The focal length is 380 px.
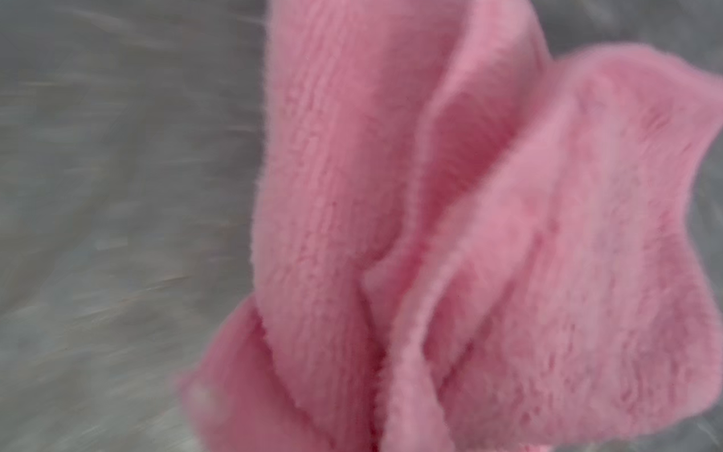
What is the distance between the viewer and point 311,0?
98mm

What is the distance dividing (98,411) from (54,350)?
0.98 inches

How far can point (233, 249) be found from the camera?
130mm

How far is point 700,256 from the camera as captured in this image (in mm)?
132

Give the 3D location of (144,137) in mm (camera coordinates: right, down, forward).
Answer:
(-69, -26, 126)

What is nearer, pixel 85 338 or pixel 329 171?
pixel 329 171

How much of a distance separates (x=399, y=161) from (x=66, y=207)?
0.359 feet

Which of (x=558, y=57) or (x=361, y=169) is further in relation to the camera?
(x=558, y=57)

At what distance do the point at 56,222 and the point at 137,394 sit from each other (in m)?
0.061

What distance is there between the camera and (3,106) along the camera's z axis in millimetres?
124

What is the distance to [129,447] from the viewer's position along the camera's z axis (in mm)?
139

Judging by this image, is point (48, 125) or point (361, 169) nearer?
point (361, 169)

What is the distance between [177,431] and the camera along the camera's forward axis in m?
0.139

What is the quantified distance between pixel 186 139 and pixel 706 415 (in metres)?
0.211

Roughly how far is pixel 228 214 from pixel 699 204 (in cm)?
16.2

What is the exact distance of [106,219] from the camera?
0.129 metres

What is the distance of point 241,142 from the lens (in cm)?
12.6

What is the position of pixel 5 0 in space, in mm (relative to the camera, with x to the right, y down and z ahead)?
(-106, -62, 121)

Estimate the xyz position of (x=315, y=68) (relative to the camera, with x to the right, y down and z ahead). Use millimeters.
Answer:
(-11, -36, 98)

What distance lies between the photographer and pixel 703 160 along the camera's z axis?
0.416 ft

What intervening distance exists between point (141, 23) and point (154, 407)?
0.391 ft
